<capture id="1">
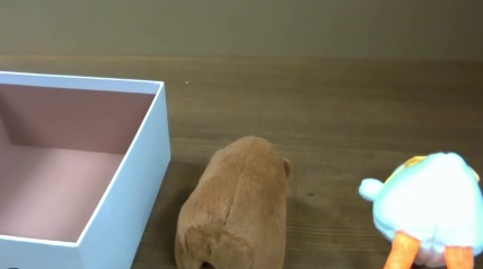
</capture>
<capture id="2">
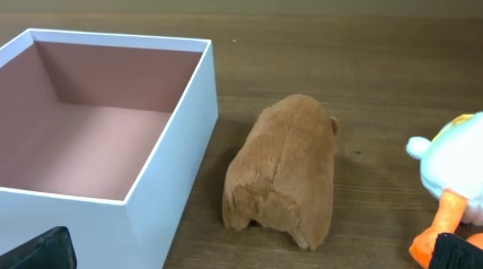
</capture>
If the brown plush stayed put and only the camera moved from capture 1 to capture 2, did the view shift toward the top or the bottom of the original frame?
the bottom
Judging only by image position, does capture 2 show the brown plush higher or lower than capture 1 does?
higher
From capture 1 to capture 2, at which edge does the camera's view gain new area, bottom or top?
bottom
